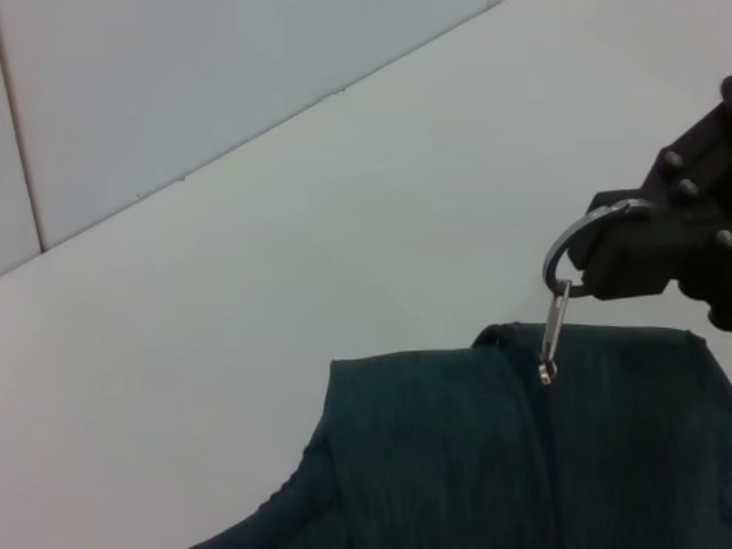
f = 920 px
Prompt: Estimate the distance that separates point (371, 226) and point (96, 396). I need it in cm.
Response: The distance is about 18.2 centimetres.

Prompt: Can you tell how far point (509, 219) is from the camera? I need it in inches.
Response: Approximately 21.2 inches.

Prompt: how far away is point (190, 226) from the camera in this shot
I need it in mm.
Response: 504 millimetres or so.

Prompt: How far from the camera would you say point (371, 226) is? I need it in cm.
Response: Estimated at 52.1 centimetres.

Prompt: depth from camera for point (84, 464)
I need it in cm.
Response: Maybe 39.3 centimetres.

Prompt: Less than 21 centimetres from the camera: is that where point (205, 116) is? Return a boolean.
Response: false

